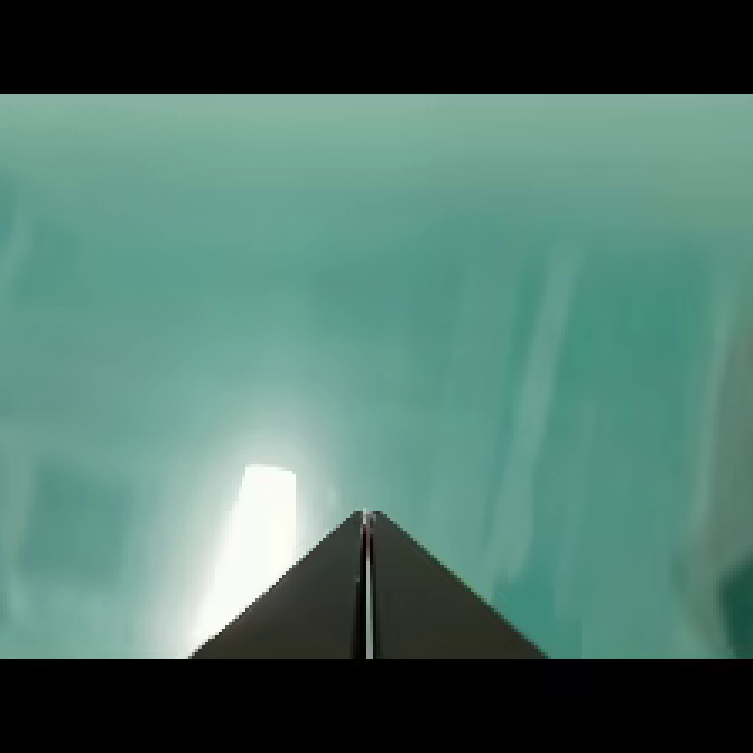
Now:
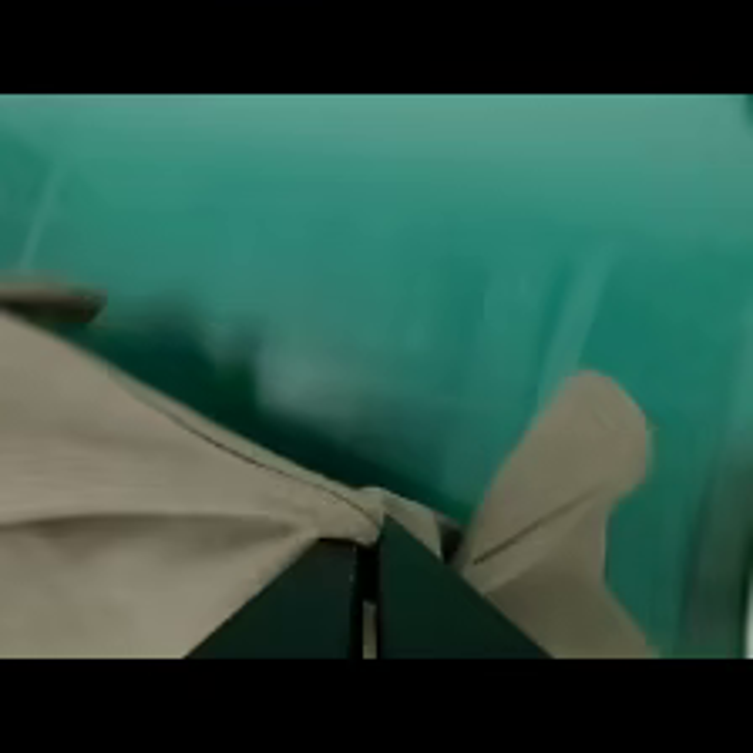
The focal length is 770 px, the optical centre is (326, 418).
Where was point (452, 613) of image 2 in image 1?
on the gripper
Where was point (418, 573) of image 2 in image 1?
on the gripper
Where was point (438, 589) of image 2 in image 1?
on the gripper
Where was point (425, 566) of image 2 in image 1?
on the gripper
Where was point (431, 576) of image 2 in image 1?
on the gripper
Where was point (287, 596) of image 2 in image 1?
on the gripper
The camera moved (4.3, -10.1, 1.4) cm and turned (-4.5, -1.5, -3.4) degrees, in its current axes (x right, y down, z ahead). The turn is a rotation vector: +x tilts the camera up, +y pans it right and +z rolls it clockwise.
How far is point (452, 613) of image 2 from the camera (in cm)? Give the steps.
In image 1: it moves with the camera, so can't triangulate
Depth by eye ≈ 11.9 cm
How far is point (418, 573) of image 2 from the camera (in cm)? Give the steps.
In image 1: it moves with the camera, so can't triangulate
Depth by eye ≈ 13.5 cm
